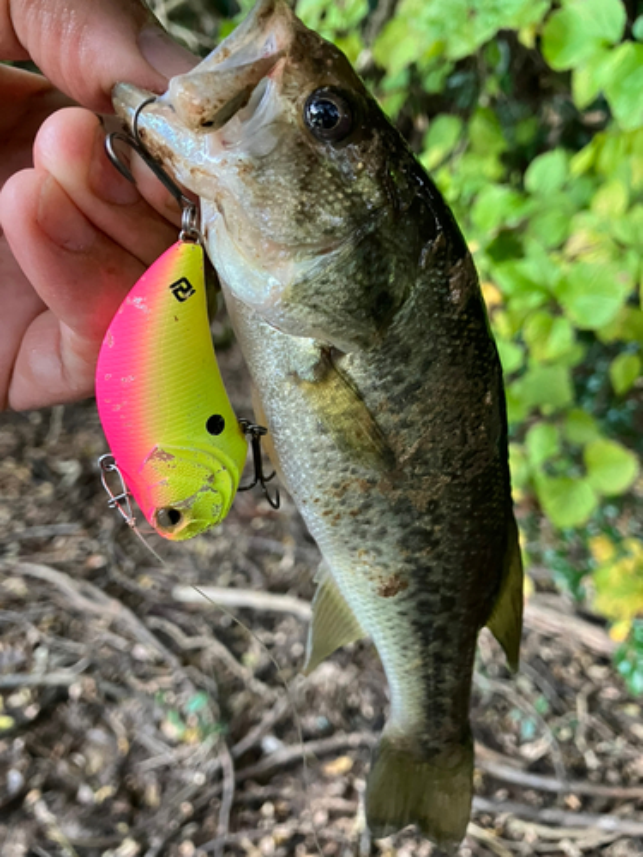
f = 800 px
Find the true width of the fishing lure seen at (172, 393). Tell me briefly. roughly 2.4 cm
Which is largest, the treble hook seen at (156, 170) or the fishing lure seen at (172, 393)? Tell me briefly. bigger is the fishing lure
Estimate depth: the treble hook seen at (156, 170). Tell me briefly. Somewhere near 14.9 cm.
